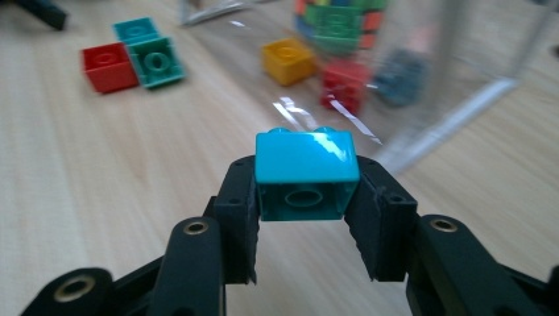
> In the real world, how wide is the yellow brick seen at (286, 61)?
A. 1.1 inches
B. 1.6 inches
B
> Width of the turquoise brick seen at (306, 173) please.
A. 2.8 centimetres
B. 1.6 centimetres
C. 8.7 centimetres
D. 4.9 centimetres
A
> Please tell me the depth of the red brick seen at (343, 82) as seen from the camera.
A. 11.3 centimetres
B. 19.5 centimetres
B
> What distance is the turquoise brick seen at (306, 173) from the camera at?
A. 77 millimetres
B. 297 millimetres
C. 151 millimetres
A
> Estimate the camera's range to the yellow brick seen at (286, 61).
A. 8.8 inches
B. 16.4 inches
A
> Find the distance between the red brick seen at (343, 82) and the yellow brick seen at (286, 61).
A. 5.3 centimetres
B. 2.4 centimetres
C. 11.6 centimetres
A
